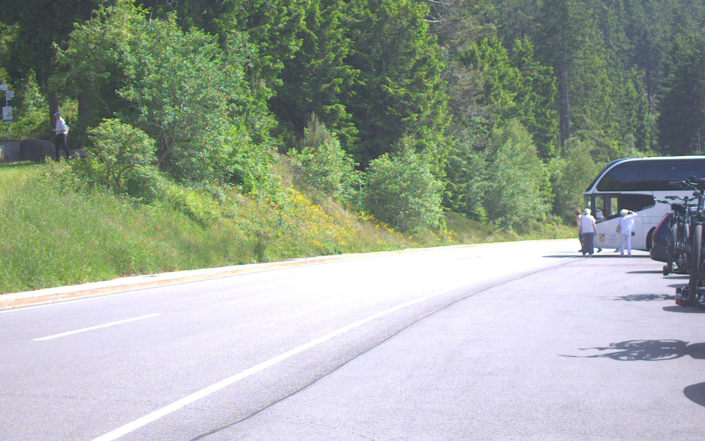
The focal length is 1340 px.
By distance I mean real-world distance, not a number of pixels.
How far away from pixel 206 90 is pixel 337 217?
11.3 m

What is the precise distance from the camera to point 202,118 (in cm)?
4546

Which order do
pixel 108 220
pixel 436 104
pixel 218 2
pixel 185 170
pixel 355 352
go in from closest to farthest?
pixel 355 352 → pixel 108 220 → pixel 185 170 → pixel 218 2 → pixel 436 104

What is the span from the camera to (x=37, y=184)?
3949cm

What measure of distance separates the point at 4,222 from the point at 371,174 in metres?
38.5

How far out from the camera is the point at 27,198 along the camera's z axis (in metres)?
35.0

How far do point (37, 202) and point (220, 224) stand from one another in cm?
1009

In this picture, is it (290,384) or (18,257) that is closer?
(290,384)

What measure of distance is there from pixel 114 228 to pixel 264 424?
27189mm

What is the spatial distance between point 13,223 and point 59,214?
2322 mm

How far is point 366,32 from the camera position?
256ft

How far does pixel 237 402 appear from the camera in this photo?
10133 millimetres

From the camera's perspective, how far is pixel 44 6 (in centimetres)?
5941

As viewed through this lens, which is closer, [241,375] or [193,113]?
[241,375]

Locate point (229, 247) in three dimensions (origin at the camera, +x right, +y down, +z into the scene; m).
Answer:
(-3.76, 0.81, 40.98)

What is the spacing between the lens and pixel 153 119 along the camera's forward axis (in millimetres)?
44443

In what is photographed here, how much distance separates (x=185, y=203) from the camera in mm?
42302

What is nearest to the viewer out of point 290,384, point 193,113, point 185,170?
point 290,384

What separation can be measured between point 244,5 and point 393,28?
72.1 ft

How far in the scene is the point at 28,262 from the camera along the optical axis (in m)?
29.3

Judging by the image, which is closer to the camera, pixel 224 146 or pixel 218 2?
pixel 224 146

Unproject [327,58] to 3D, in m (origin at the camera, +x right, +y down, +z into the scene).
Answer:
(-1.32, -8.60, 71.76)

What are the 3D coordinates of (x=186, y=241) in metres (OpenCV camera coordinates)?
(-4.82, 0.61, 38.92)
